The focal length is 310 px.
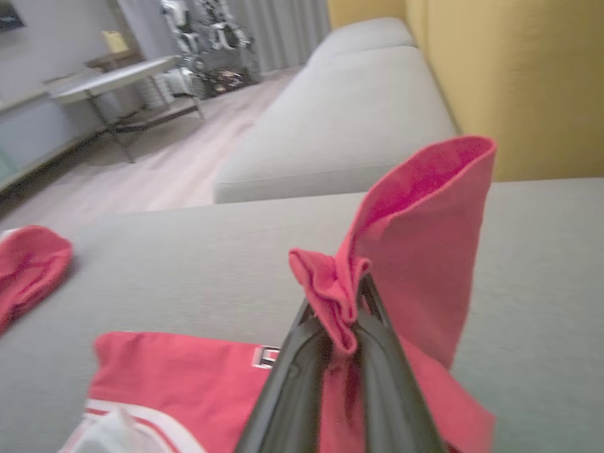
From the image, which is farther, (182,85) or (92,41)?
(182,85)

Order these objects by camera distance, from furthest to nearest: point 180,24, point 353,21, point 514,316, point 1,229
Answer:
point 180,24 → point 353,21 → point 1,229 → point 514,316

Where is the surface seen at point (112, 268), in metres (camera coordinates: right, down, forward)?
(-0.267, 0.060, 0.463)

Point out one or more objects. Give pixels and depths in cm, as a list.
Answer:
- red cloth [432,239]: 11.6 cm

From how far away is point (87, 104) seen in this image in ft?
8.245

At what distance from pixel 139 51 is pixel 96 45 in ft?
1.260

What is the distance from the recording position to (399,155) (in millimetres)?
597

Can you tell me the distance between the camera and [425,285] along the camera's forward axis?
127 mm

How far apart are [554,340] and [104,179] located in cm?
230.5

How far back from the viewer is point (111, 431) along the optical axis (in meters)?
0.213

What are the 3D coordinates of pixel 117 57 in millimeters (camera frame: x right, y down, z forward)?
(-1488, -1365, 2750)

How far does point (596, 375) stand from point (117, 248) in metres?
0.593

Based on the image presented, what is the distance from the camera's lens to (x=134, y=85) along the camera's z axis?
3.280m

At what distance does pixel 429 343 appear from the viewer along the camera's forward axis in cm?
13.9

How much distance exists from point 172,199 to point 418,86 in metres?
1.185

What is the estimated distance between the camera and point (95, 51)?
2.994m

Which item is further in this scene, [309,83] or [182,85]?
[182,85]

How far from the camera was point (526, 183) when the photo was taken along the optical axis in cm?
38.9
